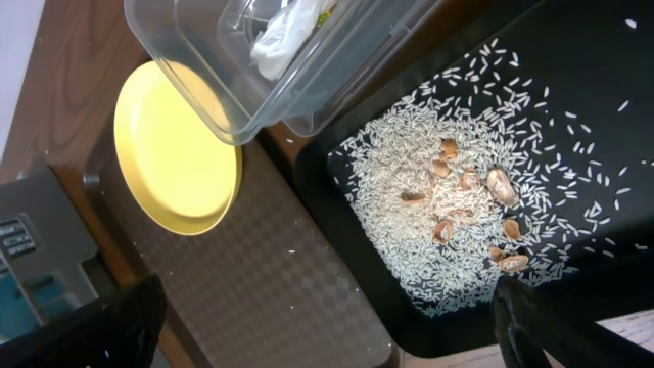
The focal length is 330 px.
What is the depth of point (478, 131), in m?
0.23
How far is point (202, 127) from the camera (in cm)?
34.2
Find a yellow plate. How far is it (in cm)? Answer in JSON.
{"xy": [180, 167], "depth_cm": 37.3}
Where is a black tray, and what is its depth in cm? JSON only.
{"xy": [546, 34], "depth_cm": 19.9}
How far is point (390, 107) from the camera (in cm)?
25.3
